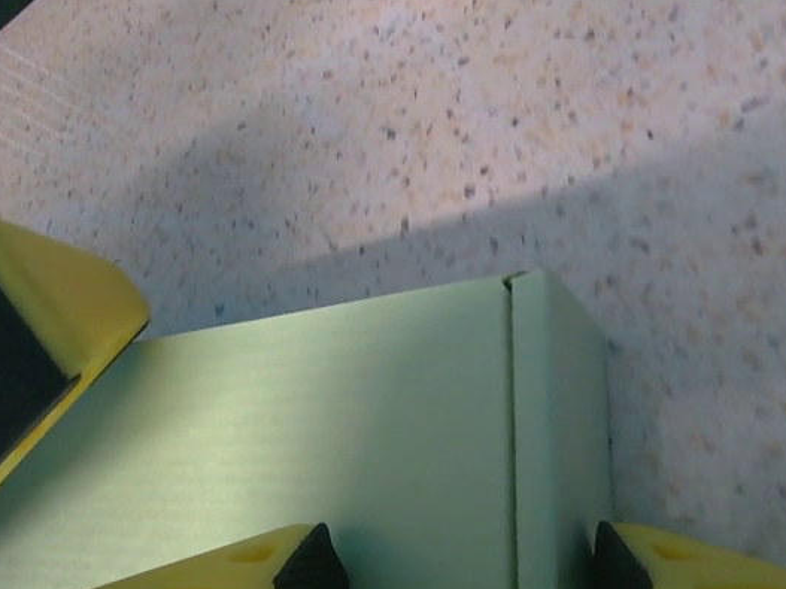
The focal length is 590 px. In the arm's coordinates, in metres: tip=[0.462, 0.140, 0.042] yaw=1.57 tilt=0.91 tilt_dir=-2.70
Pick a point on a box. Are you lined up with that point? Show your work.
Box: at (346, 422)
Where the gripper would land if it went straight down: (461, 553)
Gap right in the picture ~ -0.017 m
Gap up in the picture ~ 0.022 m
Picture right, in the arm's axes = (cos(yaw), sin(yaw)) = (cos(1.57), sin(1.57)) = (0.001, 1.000)
Picture up, in the arm's axes = (-sin(yaw), cos(yaw)) = (-1.000, 0.001)
Move = gap right * picture right + gap up * picture up = -0.017 * (0.001, 1.000) + 0.022 * (-1.000, 0.001) = (-0.022, -0.017) m
Target = tip + move = (0.462, 0.140) + (-0.022, -0.017) = (0.440, 0.123) m
Distance to move = sqrt((-0.022)**2 + (-0.017)**2) = 0.028 m
Lined up (within 0.02 m)? 0.028 >= 0.02, so no
